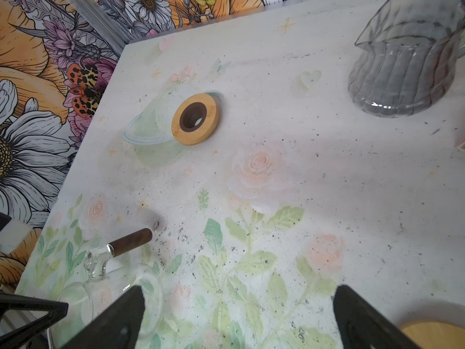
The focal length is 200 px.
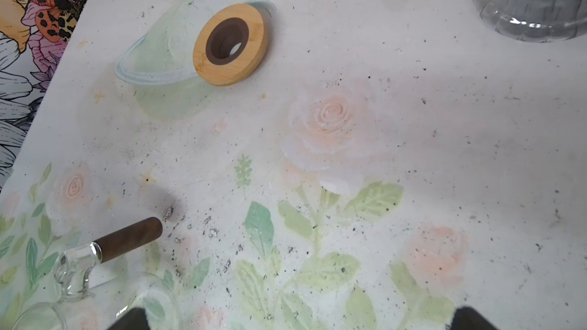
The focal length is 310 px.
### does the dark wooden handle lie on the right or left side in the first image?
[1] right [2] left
[2]

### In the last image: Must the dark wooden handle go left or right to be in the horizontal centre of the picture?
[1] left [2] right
[2]

